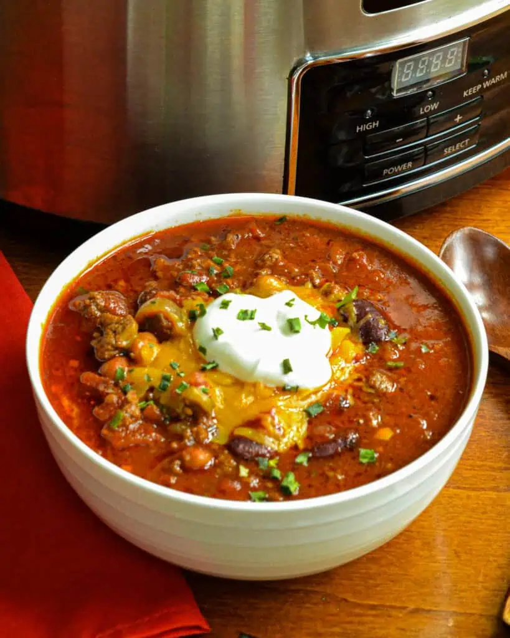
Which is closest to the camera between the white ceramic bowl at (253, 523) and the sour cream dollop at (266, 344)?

white ceramic bowl

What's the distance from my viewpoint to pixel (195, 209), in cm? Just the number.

51.1

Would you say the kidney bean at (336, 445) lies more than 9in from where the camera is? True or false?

true

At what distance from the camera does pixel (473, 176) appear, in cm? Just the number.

58.7

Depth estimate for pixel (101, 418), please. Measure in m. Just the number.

0.435

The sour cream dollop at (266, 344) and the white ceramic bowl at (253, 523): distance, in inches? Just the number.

3.1

